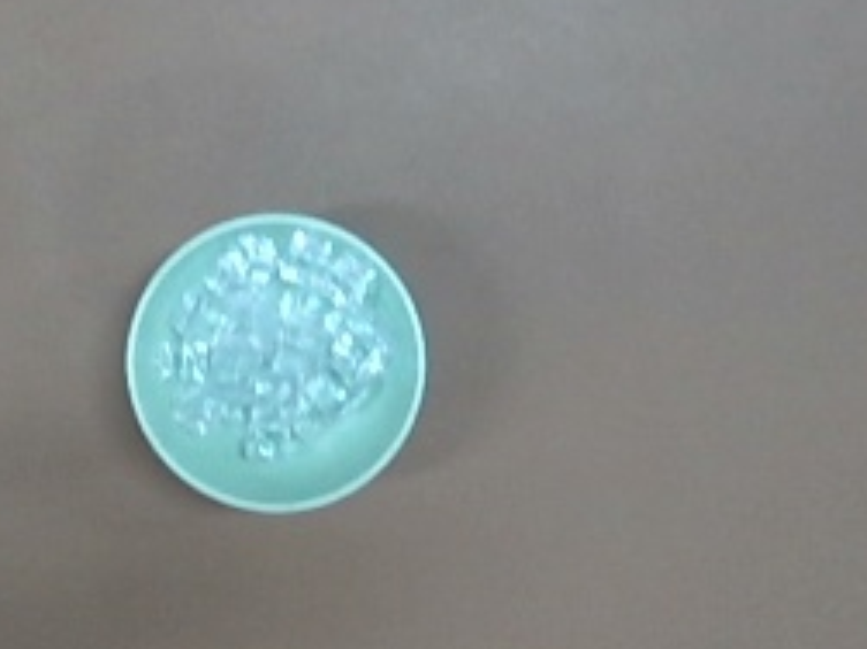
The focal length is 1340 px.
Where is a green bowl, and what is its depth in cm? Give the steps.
Location: (340, 464)
Edges: (126, 364), (423, 364)
Size in the image = 423 - 126 = 297 px
True size ~ 13.5 cm
Distance from the camera = focal length * true size / size in the image = 1340 * 13.5 / 297 = 60.9 cm
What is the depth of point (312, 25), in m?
0.645
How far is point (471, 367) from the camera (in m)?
0.651
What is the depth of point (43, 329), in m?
0.654
